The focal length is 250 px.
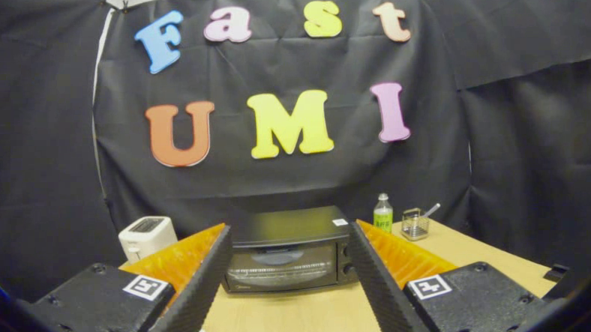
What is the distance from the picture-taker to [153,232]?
59.0 centimetres

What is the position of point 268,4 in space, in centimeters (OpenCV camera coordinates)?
(-13.7, -91.1, 96.2)

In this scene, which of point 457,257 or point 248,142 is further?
point 248,142

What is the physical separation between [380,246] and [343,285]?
474 mm

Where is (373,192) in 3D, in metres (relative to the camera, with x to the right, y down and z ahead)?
(0.343, 0.142, 1.040)

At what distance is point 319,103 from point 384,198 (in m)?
0.559

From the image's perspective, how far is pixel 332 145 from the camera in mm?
1022

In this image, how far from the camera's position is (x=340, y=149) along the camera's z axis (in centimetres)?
102.2

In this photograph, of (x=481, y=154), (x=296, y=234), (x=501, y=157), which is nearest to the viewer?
(x=296, y=234)

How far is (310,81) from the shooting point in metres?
1.018

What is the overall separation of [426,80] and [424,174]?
0.535m

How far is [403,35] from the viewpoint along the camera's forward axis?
3.319 feet

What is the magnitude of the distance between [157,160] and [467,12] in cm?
171.0

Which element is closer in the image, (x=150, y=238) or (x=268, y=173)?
(x=150, y=238)

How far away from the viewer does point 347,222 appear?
57.6 cm

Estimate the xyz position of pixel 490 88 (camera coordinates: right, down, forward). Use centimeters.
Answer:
(91.6, -37.8, 81.7)

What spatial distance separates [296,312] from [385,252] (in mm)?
479

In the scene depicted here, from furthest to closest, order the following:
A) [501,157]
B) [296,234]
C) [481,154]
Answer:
1. [481,154]
2. [501,157]
3. [296,234]

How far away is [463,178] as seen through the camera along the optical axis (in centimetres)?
104.1

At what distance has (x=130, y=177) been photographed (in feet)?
2.914

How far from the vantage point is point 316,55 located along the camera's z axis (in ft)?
3.299

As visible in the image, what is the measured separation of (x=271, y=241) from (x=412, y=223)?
0.489 metres

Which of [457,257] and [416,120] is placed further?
[416,120]
